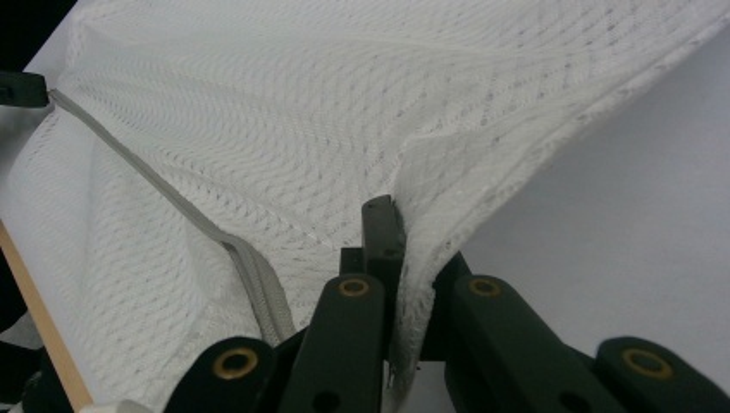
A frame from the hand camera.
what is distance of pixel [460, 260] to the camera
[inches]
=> Looks like 3.3 inches.
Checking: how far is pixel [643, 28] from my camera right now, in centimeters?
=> Somewhere near 11.5 centimeters.
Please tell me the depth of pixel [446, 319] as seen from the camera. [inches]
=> It's 3.1 inches away.
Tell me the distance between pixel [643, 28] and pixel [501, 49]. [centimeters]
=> Roughly 4.8 centimeters.
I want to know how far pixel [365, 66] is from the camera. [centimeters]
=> Depth: 17.3 centimeters.
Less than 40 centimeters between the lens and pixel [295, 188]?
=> Yes
